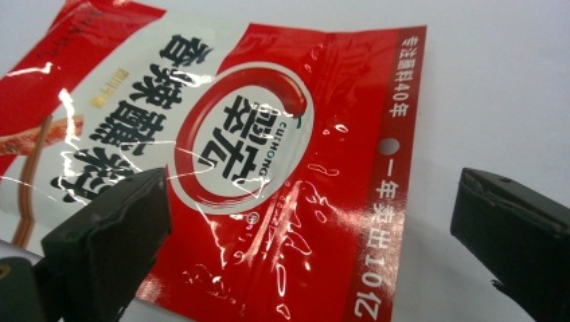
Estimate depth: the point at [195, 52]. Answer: About 16.8 centimeters.
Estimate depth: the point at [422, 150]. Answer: About 13.1 centimeters.
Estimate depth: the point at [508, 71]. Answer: About 14.7 centimeters.
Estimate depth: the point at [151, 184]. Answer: About 7.9 centimeters.
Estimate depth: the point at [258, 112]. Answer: About 14.5 centimeters.
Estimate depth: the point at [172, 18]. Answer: About 18.7 centimeters.
